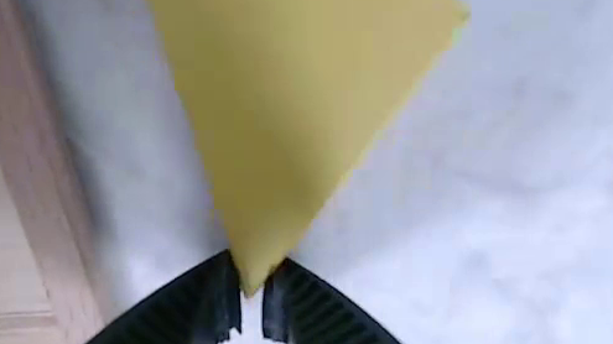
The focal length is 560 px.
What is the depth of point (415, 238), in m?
0.118
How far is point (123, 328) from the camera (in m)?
0.100
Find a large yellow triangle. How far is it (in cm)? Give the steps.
Location: (301, 31)
Edge pixels: (180, 93), (456, 1)
Size in the image = √((456 - 180)² + (93 - 1)²) = 291 px
Real size ≈ 5.1 cm
Distance = focal length × real size / size in the image = 560 × 5.1 / 291 = 9.8 cm
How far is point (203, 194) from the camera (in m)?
0.115
